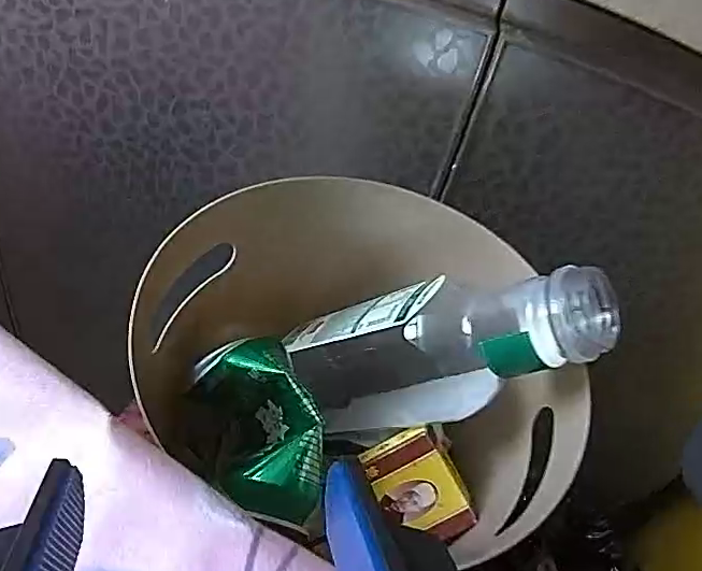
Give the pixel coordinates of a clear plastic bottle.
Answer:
(439,330)

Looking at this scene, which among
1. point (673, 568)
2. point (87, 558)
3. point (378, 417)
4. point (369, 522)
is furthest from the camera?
point (673, 568)

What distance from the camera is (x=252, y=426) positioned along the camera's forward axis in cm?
32.2

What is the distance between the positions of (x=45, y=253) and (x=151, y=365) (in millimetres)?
344

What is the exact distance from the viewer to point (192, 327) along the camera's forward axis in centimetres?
34.1

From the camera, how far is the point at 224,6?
1.237 ft

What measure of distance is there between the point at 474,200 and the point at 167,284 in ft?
0.770

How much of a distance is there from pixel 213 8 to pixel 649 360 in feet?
1.436

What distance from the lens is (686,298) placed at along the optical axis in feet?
1.545

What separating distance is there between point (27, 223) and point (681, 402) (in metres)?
0.625

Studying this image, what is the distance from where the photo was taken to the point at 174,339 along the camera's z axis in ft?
1.062

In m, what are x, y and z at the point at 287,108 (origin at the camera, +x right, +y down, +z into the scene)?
(-0.039, -0.117, 0.423)

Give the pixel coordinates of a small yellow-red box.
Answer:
(415, 482)

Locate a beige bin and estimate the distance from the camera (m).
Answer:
[319, 223], 0.365 m

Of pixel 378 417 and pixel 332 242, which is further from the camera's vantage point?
pixel 332 242

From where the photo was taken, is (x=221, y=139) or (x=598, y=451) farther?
(x=598, y=451)

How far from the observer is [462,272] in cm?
36.9

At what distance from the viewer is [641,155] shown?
39.8cm

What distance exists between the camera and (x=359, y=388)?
13.08 inches

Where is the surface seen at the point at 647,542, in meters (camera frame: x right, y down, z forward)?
(0.361, 0.287, 0.676)

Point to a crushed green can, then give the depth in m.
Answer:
(267, 415), 0.318 m
